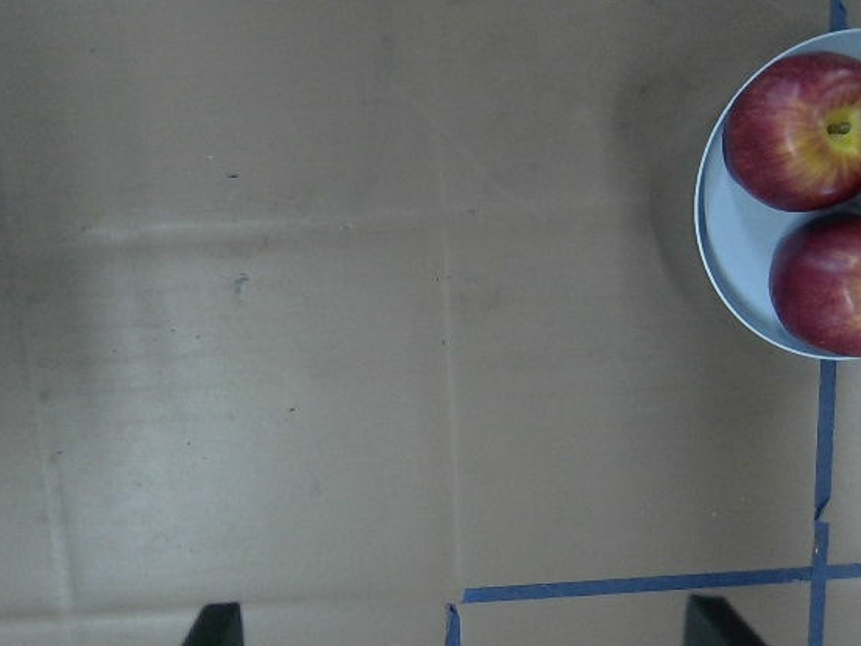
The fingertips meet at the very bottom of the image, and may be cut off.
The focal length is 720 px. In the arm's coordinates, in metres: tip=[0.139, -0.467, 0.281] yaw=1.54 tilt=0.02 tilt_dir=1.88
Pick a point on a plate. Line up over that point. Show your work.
Plate: pixel (740, 231)
Where the gripper would land: (420, 408)
Offset right in the picture ≈ 0.187 m
Offset up in the picture ≈ 0.102 m
Picture right, in the arm's axes = (cos(yaw), sin(yaw)) = (cos(1.54), sin(1.54)) = (0.031, 1.000)
Picture up, in the arm's axes = (-sin(yaw), cos(yaw)) = (-1.000, 0.031)
Move = offset right × picture right + offset up × picture up = 0.187 × (0.031, 1.000) + 0.102 × (-1.000, 0.031) = (-0.096, 0.190) m
New position = tip + move = (0.139, -0.467) + (-0.096, 0.190) = (0.043, -0.277) m
Length of the move = √((-0.096)² + 0.190²) = 0.213 m
Lined up before moving (within 0.02 m)? 0.213 ≥ 0.02, so no
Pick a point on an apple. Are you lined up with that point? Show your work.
Apple: pixel (810, 128)
Where the gripper would land: (420, 408)
Offset right in the picture ≈ 0.188 m
Offset up in the picture ≈ 0.145 m
Picture right, in the arm's axes = (cos(yaw), sin(yaw)) = (cos(1.54), sin(1.54)) = (0.031, 1.000)
Picture up, in the arm's axes = (-sin(yaw), cos(yaw)) = (-1.000, 0.031)
Move = offset right × picture right + offset up × picture up = 0.188 × (0.031, 1.000) + 0.145 × (-1.000, 0.031) = (-0.139, 0.192) m
New position = tip + move = (0.139, -0.467) + (-0.139, 0.192) = (0.000, -0.275) m
Length of the move = √((-0.139)² + 0.192²) = 0.237 m
Lined up (within 0.02 m)? 0.237 ≥ 0.02, so no
